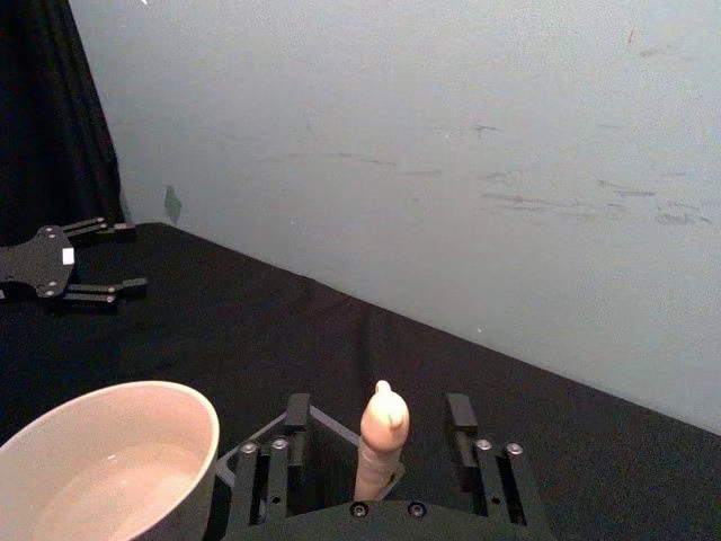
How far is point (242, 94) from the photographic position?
1.915 ft

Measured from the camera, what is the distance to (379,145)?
18.57 inches

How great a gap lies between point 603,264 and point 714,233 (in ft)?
0.252

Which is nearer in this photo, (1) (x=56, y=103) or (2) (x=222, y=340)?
(2) (x=222, y=340)

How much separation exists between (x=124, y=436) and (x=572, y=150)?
0.399 meters

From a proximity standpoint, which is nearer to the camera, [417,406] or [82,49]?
[417,406]

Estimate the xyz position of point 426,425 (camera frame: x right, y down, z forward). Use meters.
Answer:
(0.056, 0.128, 0.367)

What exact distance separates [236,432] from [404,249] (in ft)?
0.841

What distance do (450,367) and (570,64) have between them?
0.276m

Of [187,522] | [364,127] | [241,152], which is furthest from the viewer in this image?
[241,152]

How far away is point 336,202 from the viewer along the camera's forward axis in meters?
0.541

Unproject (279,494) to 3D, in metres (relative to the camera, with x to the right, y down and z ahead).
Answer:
(-0.020, 0.058, 0.114)

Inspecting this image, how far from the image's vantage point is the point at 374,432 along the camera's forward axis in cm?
14.2

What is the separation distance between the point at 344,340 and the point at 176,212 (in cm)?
50.6

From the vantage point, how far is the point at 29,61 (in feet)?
2.667

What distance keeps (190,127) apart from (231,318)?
13.52 inches

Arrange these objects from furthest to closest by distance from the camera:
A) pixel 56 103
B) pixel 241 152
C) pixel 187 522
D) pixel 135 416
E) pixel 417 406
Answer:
pixel 56 103 > pixel 241 152 > pixel 417 406 > pixel 135 416 > pixel 187 522

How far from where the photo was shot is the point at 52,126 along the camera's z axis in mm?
848

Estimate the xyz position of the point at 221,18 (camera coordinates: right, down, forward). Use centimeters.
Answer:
(-17.4, -32.1, 56.0)

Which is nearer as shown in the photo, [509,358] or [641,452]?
[641,452]

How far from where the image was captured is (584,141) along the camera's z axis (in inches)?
13.53

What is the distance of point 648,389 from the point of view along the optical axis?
0.376 metres

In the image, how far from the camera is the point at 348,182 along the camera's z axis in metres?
0.517
